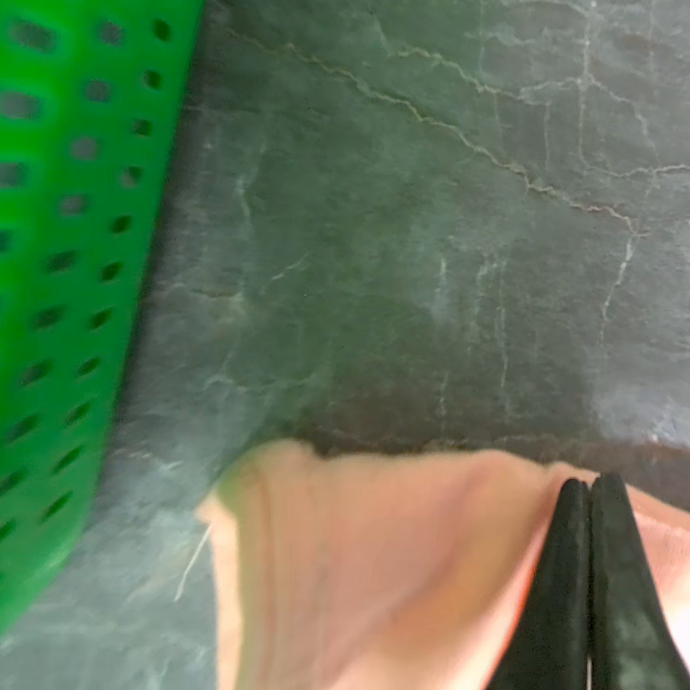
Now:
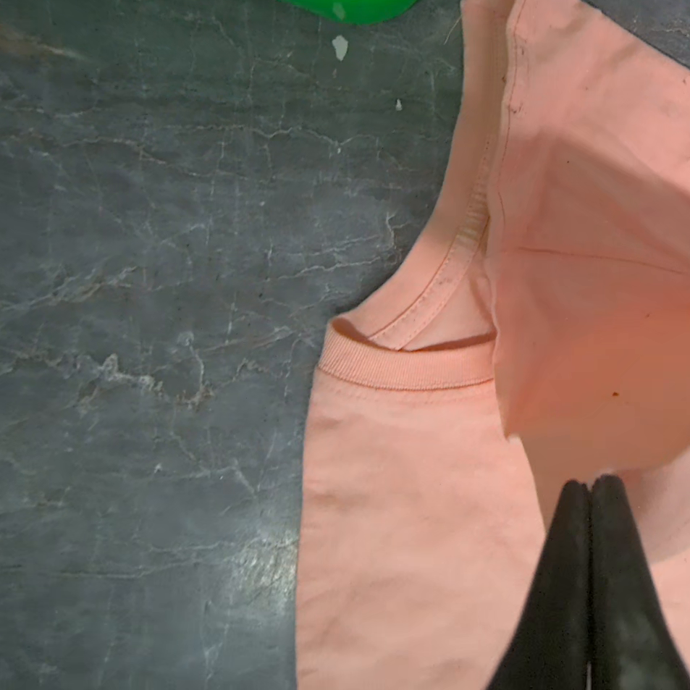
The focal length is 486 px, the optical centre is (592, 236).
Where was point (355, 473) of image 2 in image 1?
out of view
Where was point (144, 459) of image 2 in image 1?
out of view
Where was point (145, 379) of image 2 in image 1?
out of view
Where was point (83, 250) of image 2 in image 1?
out of view
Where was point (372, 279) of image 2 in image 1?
out of view
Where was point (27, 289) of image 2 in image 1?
out of view
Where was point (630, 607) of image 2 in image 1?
on the gripper
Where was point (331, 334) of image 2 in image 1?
out of view
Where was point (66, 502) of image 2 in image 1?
out of view
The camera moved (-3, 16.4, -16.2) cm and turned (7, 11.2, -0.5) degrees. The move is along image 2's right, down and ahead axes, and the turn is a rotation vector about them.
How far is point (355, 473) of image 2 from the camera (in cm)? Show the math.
Same point in image 1: out of view, so can't triangulate
Depth by eye ≈ 20.6 cm
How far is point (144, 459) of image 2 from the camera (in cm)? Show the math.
Same point in image 1: out of view, so can't triangulate
Depth by eye ≈ 18.6 cm
